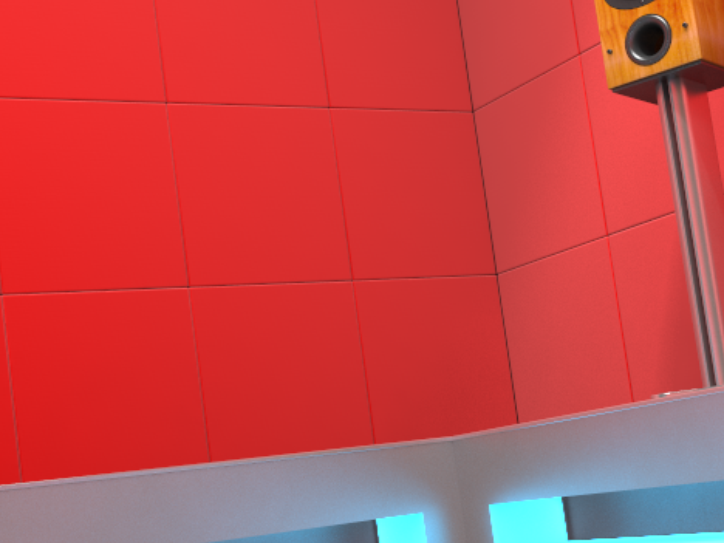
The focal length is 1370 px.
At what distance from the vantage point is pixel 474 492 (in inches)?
113

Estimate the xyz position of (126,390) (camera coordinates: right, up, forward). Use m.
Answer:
(-0.60, -0.30, 3.44)

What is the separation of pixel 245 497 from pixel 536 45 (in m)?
1.80

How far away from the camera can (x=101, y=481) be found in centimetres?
253

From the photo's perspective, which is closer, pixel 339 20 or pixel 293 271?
pixel 293 271

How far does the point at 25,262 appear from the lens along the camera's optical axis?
133 inches

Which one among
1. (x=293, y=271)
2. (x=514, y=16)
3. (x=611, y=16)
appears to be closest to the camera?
(x=611, y=16)

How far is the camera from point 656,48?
2998 mm

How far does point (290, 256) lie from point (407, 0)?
915 millimetres

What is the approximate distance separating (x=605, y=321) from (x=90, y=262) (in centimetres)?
137

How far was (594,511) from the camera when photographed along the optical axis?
2855 millimetres

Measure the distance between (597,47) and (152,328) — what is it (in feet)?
4.56

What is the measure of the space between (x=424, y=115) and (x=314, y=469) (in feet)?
5.28

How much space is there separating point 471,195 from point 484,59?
403 mm

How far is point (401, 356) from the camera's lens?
388 centimetres

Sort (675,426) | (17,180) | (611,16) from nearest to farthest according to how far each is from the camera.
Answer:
(675,426), (611,16), (17,180)

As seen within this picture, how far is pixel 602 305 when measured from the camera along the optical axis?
12.2ft

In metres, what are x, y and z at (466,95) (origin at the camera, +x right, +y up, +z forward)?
(0.31, 0.53, 4.19)

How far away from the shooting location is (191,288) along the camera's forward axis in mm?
3589

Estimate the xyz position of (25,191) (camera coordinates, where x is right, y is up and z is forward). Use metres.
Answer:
(-0.84, 0.20, 3.41)

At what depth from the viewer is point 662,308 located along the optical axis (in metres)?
3.51

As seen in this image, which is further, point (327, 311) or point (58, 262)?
point (327, 311)

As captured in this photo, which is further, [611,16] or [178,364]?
[178,364]
